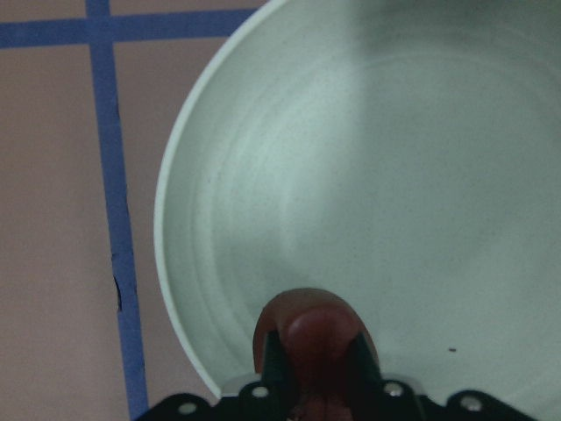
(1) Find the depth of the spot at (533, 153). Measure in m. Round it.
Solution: approx. 0.15m
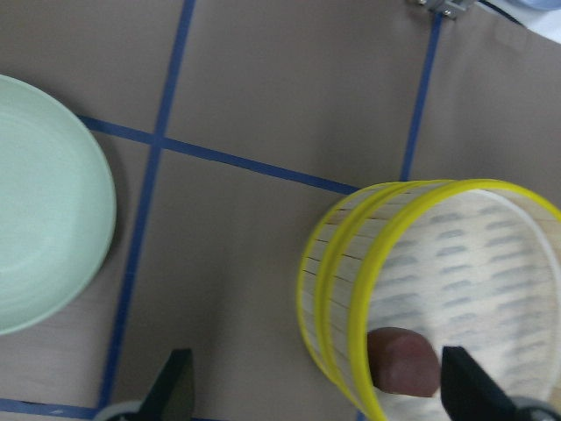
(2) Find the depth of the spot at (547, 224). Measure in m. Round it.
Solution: approx. 0.33m
